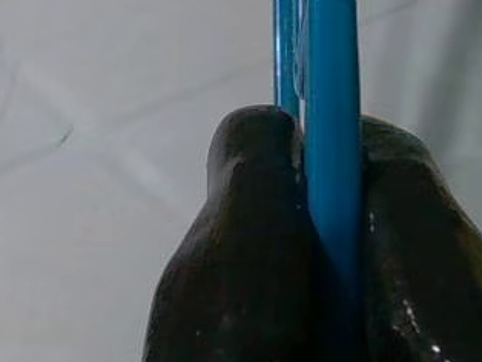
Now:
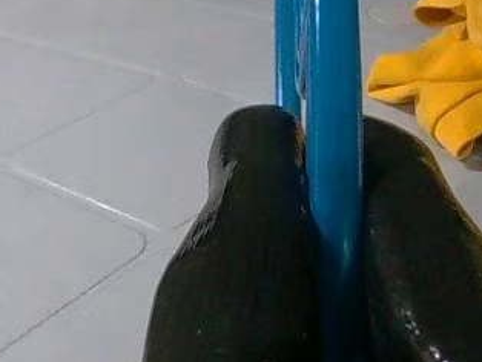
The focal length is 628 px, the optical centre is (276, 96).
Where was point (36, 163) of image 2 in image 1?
out of view
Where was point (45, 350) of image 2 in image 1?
[228, 101]
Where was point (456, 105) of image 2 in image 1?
out of view
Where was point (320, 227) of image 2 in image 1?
on the gripper
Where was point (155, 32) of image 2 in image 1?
out of view
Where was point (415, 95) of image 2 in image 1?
out of view
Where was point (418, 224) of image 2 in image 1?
on the gripper
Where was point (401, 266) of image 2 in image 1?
on the gripper
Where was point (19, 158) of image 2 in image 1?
out of view
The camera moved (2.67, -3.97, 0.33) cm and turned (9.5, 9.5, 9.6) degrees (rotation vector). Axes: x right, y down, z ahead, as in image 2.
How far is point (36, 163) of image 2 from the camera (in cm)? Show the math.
Same point in image 1: out of view, so can't triangulate
Depth by eye ≈ 29.6 cm
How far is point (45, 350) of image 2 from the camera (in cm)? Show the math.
Same point in image 1: (228, 101)
Lens distortion: small
Without the rotation = (228, 101) rotated by (-9.5, -9.5, -9.6) degrees = (130, 225)
Shift in y = 225 − 350 = -125 px
Pixels from centre = 225 − 96 = 129 px
Depth = (focal length × move down − pixels from centre × move ahead) ÷ shift = (628 × (-3.97) − 129 × 0.33) ÷ (-125) = (-2493.16 − 42.57) ÷ (-125) = -2535.73 ÷ (-125) = 20.3 cm
